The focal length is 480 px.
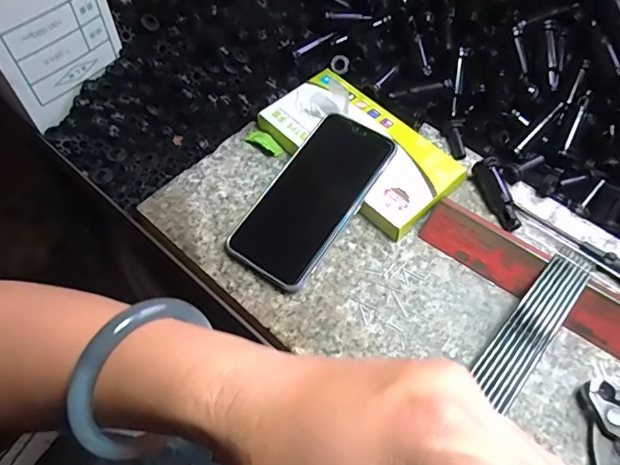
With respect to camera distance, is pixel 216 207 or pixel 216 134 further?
pixel 216 134

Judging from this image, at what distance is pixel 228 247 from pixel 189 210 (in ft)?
0.184

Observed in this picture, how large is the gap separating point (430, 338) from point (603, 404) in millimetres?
119

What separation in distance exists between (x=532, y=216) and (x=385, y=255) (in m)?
0.136

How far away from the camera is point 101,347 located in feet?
0.626

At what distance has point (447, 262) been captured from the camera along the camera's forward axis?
1.295ft

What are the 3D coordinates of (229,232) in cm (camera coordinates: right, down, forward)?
(-6.9, 0.0, 40.9)

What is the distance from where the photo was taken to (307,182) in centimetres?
40.0

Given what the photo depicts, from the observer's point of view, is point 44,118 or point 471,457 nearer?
point 471,457

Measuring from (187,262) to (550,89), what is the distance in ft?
1.199

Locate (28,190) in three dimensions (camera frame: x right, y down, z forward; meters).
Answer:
(-0.621, -0.093, 1.058)

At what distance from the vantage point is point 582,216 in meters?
0.423

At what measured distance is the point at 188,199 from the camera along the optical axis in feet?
1.397

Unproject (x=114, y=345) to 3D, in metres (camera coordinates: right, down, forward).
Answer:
(-0.079, 0.045, 0.193)

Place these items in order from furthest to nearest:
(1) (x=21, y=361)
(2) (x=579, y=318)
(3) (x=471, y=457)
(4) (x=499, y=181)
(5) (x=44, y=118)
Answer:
(5) (x=44, y=118) > (4) (x=499, y=181) > (2) (x=579, y=318) > (1) (x=21, y=361) > (3) (x=471, y=457)

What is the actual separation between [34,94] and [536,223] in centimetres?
46.8

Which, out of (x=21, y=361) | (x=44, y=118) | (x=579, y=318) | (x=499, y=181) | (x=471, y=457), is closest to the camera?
(x=471, y=457)

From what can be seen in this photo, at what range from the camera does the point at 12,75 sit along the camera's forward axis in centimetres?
42.1

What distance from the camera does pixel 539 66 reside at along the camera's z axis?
0.457 meters

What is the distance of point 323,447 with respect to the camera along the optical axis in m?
0.137

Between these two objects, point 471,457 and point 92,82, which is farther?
point 92,82

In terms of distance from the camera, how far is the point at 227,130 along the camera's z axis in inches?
19.17

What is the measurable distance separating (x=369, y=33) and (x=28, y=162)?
85.9 cm
